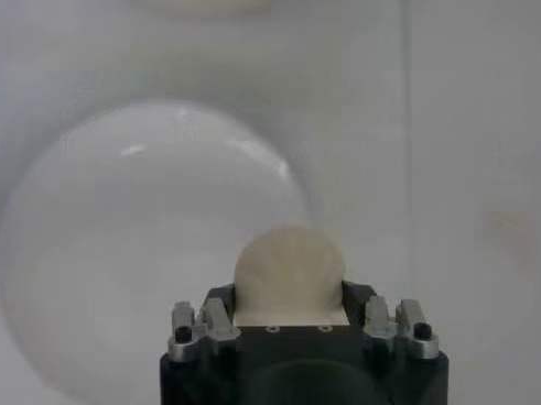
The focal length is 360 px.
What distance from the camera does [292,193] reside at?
420mm

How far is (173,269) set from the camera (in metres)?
0.384

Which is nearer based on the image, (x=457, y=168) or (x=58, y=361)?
(x=58, y=361)

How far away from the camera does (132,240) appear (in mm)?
369

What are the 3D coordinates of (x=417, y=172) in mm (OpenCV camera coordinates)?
(208, -43, 514)

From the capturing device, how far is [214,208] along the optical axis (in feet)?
1.317

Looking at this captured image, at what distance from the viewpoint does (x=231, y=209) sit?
40.8 cm

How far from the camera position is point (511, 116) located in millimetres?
583

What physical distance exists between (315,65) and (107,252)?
33.0 cm

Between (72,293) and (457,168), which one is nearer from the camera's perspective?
(72,293)

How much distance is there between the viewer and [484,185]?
563 millimetres

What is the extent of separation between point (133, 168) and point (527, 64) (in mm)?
629

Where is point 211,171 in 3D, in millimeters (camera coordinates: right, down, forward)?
(-65, -34, 398)

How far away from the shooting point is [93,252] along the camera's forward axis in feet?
1.163

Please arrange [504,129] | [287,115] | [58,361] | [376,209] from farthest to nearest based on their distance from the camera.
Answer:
[504,129] → [376,209] → [287,115] → [58,361]

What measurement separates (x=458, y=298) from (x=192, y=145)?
1.465 ft

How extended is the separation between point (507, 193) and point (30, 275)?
2.168 feet

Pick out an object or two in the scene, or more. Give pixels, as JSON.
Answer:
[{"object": "cream-white baozi", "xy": [290, 277]}]
